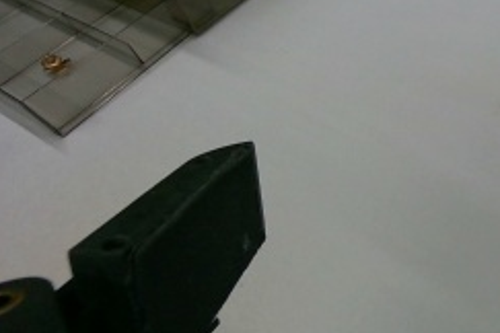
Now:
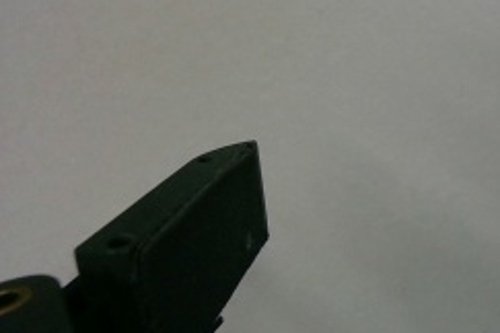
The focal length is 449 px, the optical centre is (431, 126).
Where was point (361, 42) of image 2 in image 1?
[276, 319]
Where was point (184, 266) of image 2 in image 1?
on the gripper
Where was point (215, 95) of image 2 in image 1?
out of view
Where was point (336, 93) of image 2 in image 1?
out of view
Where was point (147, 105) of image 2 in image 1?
out of view
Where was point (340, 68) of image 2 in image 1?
out of view
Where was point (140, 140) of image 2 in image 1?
out of view
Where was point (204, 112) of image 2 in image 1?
out of view
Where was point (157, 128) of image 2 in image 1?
out of view
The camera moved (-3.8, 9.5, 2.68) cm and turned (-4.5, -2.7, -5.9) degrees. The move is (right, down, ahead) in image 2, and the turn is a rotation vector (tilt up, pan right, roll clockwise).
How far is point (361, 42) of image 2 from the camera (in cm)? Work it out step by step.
Same point in image 1: (276, 319)
Lens distortion: small
With the camera's turn undone = (276, 319) rotated by (4.5, 2.7, 5.9) degrees = (287, 261)
Disparity in y = 261 − 42 = 219 px
Pixels from centre = 261 − 126 = 135 px
Depth = (focal length × move down − pixels from centre × move ahead) / disparity = (449 × 9.5 − 135 × 2.68) / 219 = (4265.5 − 361.8) / 219 = 3903.7 / 219 = 17.8 cm
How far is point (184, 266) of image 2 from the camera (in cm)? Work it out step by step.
Same point in image 1: it moves with the camera, so can't triangulate
Estimated depth ≈ 6.3 cm
